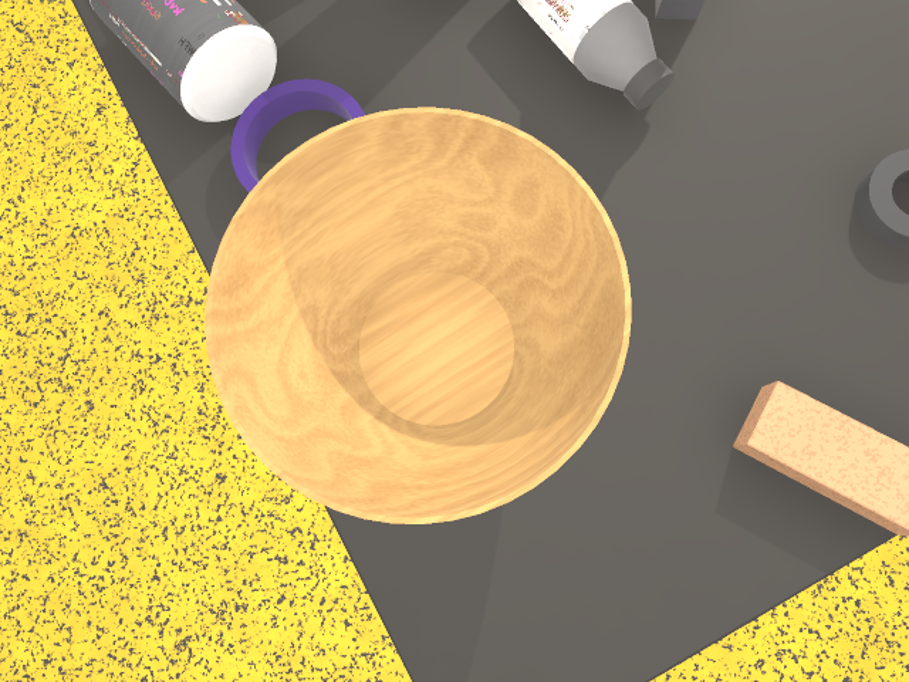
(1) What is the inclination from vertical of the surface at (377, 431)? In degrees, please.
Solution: 30
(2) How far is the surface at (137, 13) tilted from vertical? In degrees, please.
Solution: 58
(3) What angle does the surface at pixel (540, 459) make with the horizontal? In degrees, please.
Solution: 73
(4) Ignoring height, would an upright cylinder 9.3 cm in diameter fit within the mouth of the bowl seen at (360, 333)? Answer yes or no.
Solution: yes
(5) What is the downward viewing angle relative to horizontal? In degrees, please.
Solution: 78
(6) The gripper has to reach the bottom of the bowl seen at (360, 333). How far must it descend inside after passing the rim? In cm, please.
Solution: 11.2
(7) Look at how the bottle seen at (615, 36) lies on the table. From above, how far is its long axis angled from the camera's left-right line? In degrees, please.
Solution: 54
